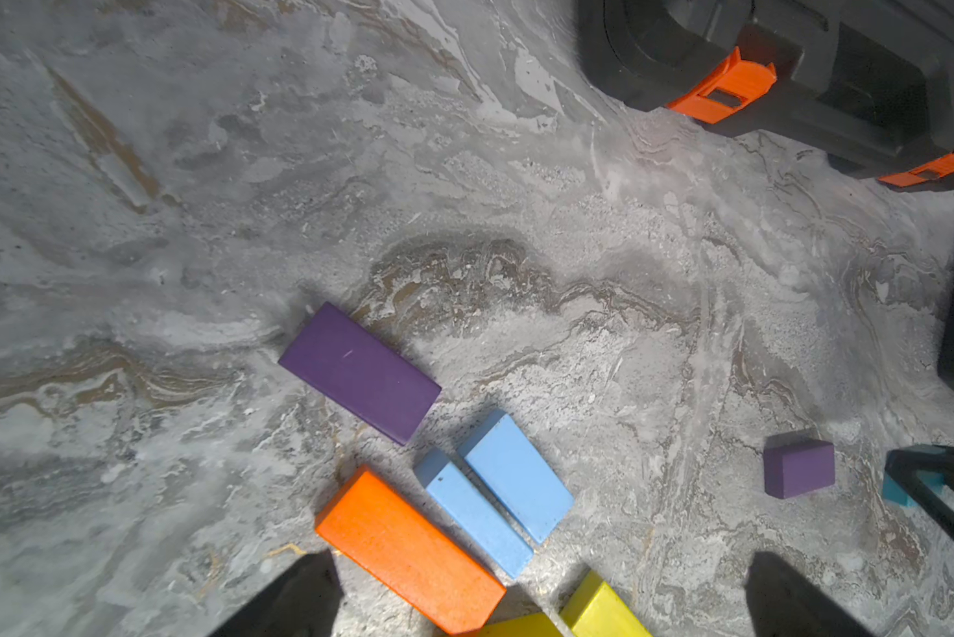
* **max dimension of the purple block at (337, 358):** 2.3 inches
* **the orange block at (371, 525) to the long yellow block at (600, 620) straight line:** 5.3 inches
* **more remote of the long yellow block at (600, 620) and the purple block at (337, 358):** The long yellow block
